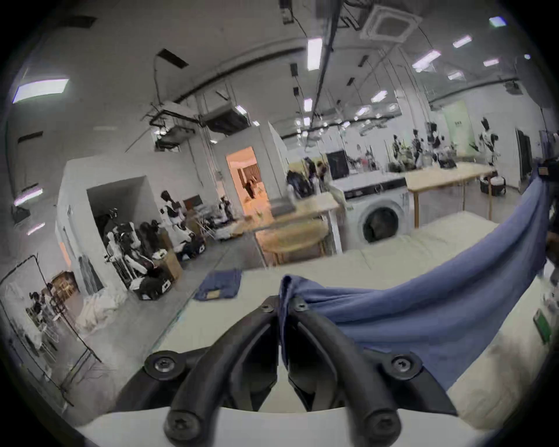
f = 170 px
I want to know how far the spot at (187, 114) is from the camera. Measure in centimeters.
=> 325 centimetres
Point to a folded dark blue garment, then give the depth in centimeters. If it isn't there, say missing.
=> (219, 285), 86 centimetres
